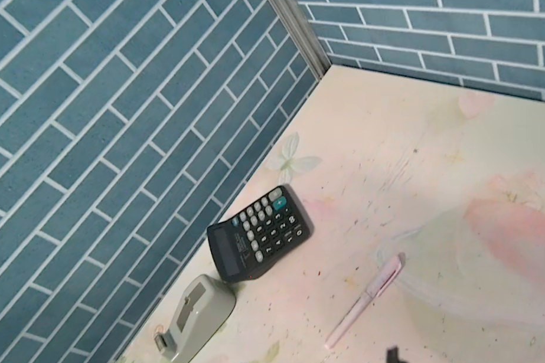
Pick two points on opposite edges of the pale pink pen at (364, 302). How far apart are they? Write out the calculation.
Physical span ≈ 14.5 cm
Edges: (329, 349), (403, 254)
Span in the image = sqrt((403 - 329)^2 + (349 - 254)^2) = 120 px
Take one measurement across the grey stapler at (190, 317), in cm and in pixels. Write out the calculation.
Physical span ≈ 6.5 cm
Edges: (177, 307), (212, 334)
Span in the image = sqrt((212 - 177)^2 + (334 - 307)^2) = 44 px
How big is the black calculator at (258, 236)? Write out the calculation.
Physical span ≈ 15.4 cm
Edges: (215, 263), (303, 210)
Span in the image = sqrt((303 - 215)^2 + (263 - 210)^2) = 103 px
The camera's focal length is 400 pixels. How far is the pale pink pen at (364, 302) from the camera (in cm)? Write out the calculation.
Depth = focal length * physical span / span in the image = 400 * 14.5 / 120 = 48.3 cm
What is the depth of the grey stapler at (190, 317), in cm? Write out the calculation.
Depth = focal length * physical span / span in the image = 400 * 6.5 / 44 = 59.1 cm
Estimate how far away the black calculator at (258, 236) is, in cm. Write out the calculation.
Depth = focal length * physical span / span in the image = 400 * 15.4 / 103 = 59.8 cm
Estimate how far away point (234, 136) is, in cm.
76.2
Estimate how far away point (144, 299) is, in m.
0.714
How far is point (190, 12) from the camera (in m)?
0.641
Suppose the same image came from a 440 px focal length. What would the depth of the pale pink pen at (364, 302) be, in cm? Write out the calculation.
Depth = focal length * physical span / span in the image = 440 * 14.5 / 120 = 53.2 cm
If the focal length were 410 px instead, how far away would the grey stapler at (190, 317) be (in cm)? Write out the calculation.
Depth = focal length * physical span / span in the image = 410 * 6.5 / 44 = 60.6 cm
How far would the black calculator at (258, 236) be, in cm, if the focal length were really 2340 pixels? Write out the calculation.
Depth = focal length * physical span / span in the image = 2340 * 15.4 / 103 = 349.9 cm
